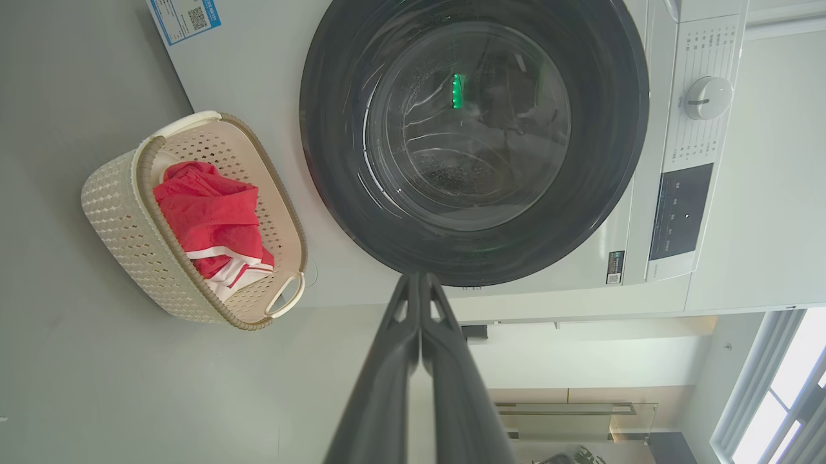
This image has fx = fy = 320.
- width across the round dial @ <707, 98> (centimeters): 6.2
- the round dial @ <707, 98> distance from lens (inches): 16.3
